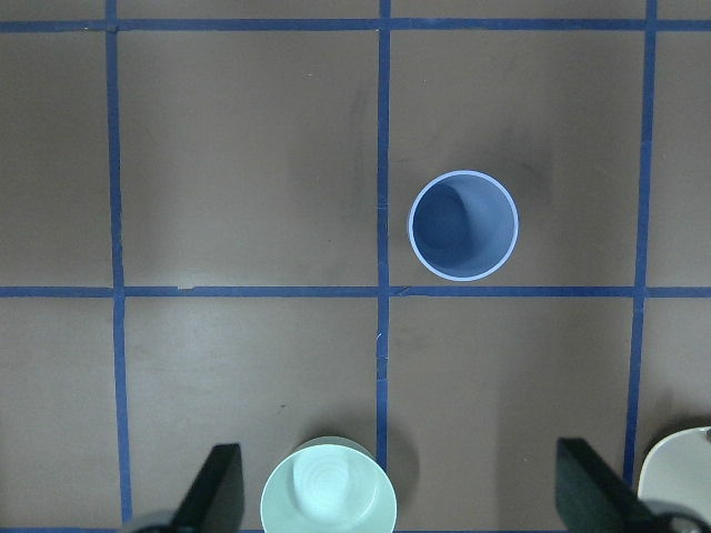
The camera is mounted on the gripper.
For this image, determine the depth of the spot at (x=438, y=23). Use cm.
45.4 cm
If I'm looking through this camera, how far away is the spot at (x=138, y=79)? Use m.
0.460 m
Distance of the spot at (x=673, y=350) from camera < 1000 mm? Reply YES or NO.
YES
